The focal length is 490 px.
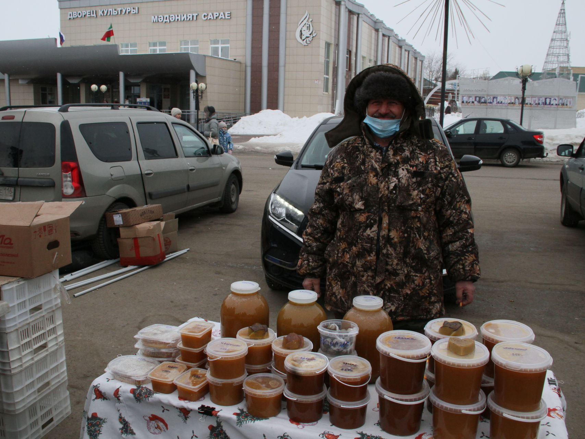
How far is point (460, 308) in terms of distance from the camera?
4818mm

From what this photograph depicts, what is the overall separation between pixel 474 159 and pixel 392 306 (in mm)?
4029

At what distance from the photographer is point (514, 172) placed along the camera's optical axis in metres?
16.1

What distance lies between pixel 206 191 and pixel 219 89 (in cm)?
3102

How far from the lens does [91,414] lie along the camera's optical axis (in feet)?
6.84

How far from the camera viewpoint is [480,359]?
5.23 ft

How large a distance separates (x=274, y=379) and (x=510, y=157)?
17307 millimetres

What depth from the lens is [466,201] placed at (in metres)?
2.32

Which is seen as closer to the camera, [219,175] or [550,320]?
[550,320]

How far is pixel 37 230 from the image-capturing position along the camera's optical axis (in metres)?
2.60

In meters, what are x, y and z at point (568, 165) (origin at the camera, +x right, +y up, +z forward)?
(4.39, 0.87, 7.91)

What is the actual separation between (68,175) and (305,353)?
453 cm

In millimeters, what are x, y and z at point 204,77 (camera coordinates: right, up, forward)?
(-6421, 10324, 35782)

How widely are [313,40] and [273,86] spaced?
458cm

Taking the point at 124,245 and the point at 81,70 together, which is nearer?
the point at 124,245

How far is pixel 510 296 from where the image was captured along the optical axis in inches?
204

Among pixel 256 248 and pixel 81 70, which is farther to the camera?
pixel 81 70

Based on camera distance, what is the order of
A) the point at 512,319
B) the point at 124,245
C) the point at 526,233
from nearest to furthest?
the point at 512,319, the point at 124,245, the point at 526,233

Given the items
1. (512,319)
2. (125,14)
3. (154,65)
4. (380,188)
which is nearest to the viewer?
(380,188)

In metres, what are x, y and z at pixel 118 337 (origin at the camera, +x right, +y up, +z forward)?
(-1.44, -0.97, 4.05)

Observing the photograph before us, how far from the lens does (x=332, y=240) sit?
2496 mm

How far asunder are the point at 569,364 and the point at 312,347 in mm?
2773

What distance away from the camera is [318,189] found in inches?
96.4
